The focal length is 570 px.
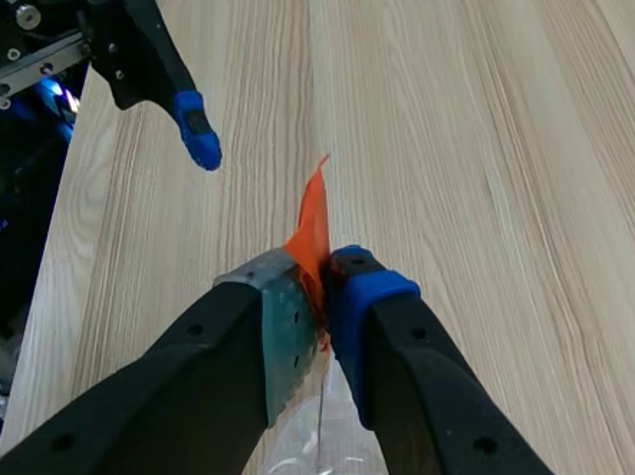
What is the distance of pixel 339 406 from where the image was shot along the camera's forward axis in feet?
1.179

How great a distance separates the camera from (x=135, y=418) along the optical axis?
0.070 m

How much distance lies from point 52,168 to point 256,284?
1150mm

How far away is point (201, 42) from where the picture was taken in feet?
1.844

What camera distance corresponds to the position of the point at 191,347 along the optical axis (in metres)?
0.085

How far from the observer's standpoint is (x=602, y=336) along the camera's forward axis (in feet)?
1.261

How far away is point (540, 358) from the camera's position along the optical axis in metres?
0.377

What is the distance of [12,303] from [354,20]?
0.943 metres

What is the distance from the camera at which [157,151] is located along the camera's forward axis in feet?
1.585

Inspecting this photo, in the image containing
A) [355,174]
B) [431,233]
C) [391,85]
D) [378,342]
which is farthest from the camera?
[391,85]

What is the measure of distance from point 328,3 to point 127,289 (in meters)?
0.371

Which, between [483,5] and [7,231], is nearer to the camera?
[483,5]

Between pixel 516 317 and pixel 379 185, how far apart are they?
15.3 cm

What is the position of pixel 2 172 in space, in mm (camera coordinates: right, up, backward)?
(-565, 116, -1074)

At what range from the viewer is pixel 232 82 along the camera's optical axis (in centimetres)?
53.1

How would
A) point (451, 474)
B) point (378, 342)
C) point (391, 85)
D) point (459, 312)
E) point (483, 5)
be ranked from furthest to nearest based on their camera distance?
point (483, 5)
point (391, 85)
point (459, 312)
point (378, 342)
point (451, 474)

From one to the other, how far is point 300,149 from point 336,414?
0.228 m

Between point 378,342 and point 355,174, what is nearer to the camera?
point 378,342

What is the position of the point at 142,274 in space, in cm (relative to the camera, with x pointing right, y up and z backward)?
(-12.4, -2.7, -41.8)

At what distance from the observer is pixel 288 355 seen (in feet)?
0.387

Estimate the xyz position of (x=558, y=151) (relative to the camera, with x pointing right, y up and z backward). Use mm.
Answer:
(215, 77, -485)

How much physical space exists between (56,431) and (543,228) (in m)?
0.428

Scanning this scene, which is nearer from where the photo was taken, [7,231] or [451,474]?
[451,474]
